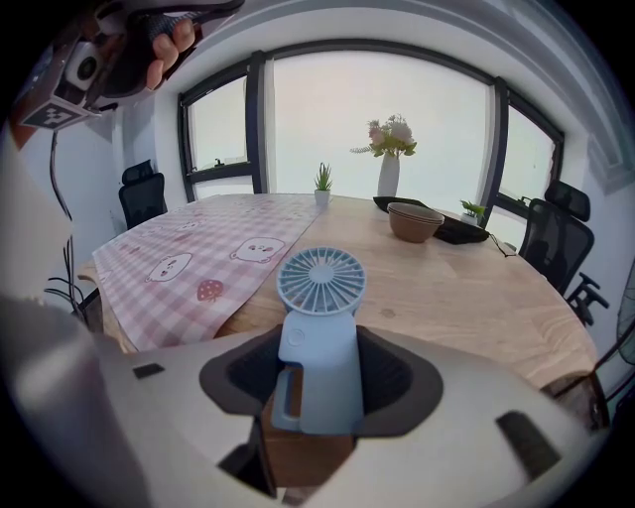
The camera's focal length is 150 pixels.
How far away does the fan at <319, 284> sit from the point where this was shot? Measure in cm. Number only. 10.6
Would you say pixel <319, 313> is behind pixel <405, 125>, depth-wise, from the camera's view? No
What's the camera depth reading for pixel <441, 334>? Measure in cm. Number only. 11.1
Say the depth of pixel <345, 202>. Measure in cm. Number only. 55.1
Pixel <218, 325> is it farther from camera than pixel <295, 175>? No
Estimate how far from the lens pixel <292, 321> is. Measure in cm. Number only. 9.2
